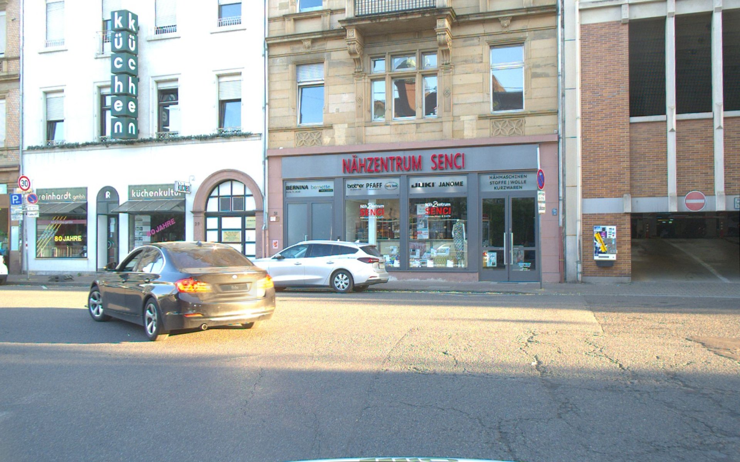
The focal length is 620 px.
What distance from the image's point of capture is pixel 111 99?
86.7 feet

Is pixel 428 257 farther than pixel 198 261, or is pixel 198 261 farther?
pixel 428 257

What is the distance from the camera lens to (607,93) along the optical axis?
65.4 feet

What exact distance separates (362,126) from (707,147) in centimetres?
1119

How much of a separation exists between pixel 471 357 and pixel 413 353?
753 mm

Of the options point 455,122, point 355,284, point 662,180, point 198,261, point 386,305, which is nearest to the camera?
point 198,261

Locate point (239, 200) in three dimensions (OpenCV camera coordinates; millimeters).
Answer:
(-5270, -990, 24070)

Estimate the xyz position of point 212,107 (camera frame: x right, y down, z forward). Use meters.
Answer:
(-6.35, -4.43, 24.21)

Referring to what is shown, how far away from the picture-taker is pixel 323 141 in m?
22.9

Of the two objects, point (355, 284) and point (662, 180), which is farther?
point (662, 180)

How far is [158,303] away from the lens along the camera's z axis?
905 centimetres

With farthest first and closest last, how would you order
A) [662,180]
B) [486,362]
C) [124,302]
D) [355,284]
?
1. [662,180]
2. [355,284]
3. [124,302]
4. [486,362]

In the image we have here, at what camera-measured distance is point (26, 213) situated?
2440cm

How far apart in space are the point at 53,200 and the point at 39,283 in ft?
14.9

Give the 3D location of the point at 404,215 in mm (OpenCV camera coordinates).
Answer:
(987, -395, 21761)

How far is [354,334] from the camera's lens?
9.52m

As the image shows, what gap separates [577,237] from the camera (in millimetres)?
20088

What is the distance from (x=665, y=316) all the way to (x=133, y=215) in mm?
20896

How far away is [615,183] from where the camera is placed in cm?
1969

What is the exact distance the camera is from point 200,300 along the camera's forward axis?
28.3ft

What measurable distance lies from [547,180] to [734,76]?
535 inches

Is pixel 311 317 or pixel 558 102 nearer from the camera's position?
pixel 311 317

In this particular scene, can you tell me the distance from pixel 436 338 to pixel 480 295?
26.3ft
